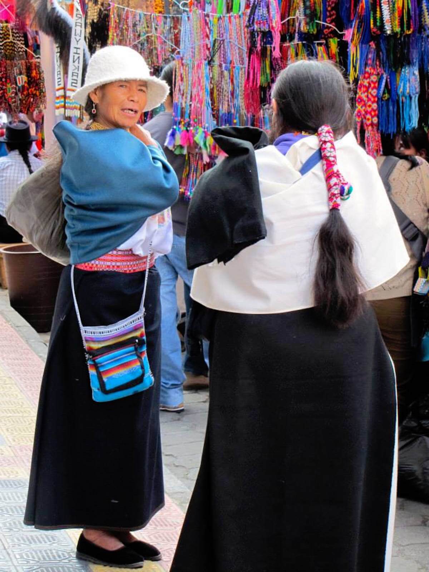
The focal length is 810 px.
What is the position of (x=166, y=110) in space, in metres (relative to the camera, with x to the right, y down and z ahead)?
(-0.31, -1.15, 5.34)

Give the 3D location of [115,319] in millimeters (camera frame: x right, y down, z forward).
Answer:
(-344, 116, 2816)

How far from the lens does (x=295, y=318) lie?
7.57ft

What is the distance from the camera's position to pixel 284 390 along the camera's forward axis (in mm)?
2328

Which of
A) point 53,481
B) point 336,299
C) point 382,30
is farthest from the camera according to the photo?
point 382,30

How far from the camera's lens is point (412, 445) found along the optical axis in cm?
399

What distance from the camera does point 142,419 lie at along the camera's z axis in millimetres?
2885

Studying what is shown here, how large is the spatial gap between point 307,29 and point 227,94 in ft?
2.33

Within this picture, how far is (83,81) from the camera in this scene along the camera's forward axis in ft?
18.1

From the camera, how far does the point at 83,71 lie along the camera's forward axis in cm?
531

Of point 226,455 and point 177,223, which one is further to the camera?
point 177,223

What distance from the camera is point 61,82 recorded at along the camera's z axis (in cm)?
566

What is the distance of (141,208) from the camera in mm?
2697

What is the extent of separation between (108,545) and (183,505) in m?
0.79

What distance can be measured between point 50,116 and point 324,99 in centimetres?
461

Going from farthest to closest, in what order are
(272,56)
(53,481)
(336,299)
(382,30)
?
(272,56)
(382,30)
(53,481)
(336,299)

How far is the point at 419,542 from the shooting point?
3.55 meters

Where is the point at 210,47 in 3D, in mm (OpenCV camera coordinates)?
(-29, -1541, 5246)

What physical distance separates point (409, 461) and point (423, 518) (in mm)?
276

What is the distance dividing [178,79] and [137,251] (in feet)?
8.80

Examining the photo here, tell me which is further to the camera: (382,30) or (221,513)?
(382,30)

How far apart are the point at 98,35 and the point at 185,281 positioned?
1.91 metres

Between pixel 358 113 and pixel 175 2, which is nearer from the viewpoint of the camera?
pixel 358 113
